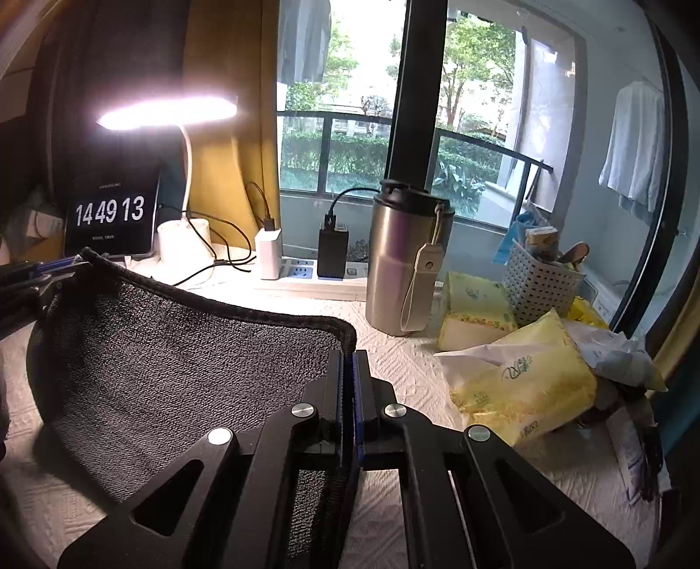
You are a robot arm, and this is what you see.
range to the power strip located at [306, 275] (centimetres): 37.1
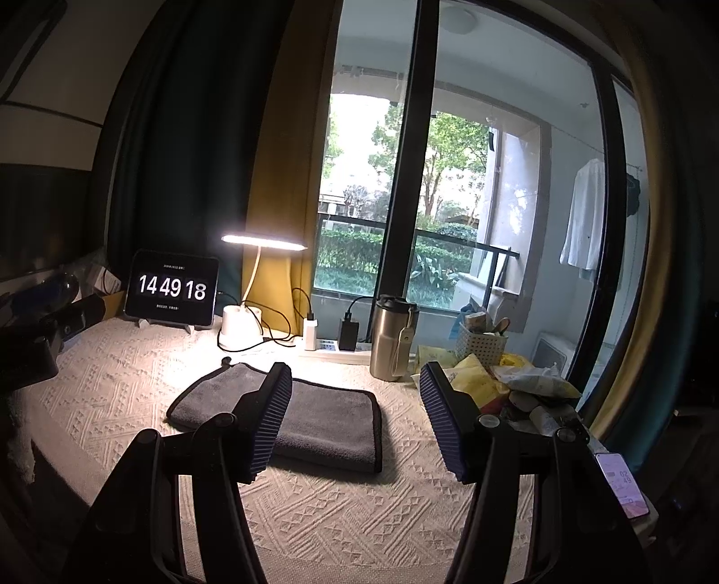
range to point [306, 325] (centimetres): 57.4
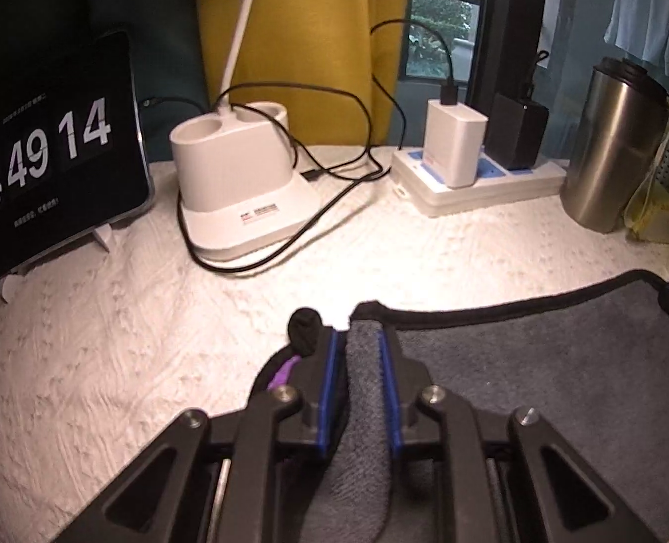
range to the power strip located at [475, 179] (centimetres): 22.1
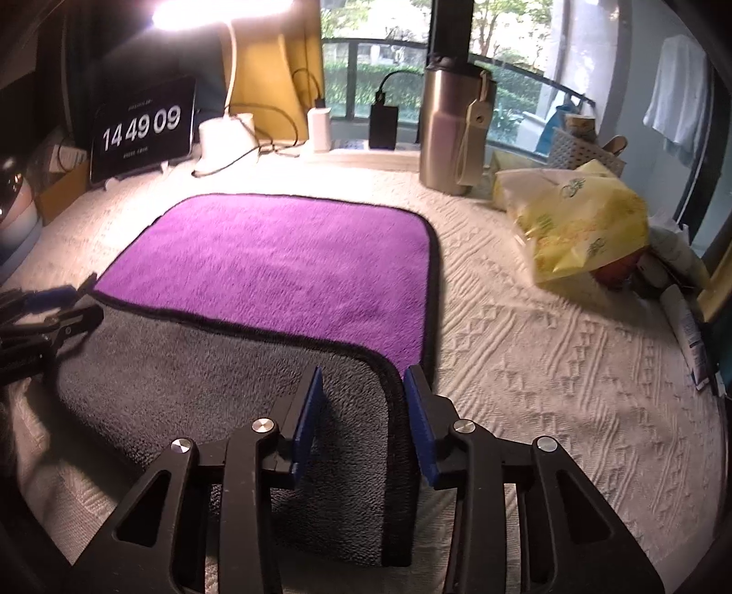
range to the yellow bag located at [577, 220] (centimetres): 16.7
